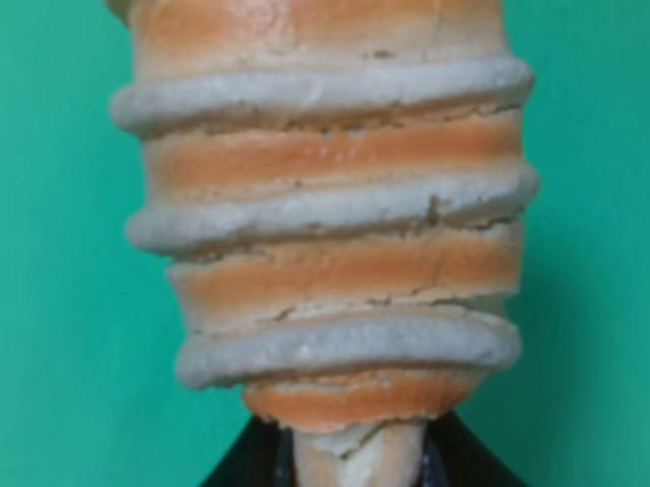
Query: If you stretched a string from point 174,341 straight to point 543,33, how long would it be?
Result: 7.3 inches
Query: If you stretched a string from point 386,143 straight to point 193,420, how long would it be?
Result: 7.1 inches
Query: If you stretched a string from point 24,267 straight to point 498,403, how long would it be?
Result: 7.3 inches
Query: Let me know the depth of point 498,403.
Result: 9.2 inches
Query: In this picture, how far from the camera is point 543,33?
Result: 9.5 inches
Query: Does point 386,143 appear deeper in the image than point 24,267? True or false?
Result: false
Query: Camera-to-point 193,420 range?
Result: 9.1 inches
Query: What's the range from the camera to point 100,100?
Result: 9.3 inches
